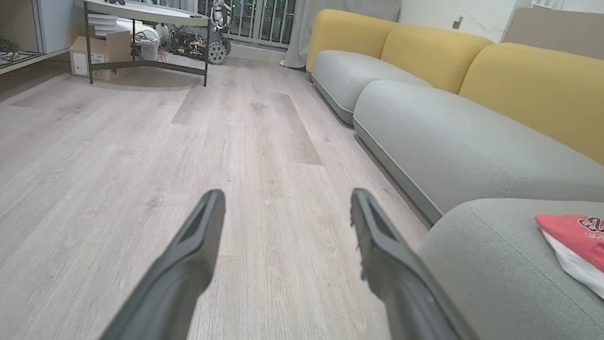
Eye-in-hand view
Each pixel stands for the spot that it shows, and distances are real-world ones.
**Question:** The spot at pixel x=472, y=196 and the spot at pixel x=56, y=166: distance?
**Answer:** Approximately 136.0 centimeters

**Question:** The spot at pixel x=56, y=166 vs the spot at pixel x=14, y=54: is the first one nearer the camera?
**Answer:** Yes

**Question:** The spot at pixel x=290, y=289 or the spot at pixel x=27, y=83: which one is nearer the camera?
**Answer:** The spot at pixel x=290, y=289

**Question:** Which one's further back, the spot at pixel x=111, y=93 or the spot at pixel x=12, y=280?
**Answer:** The spot at pixel x=111, y=93

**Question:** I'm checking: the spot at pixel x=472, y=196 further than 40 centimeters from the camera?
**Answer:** Yes

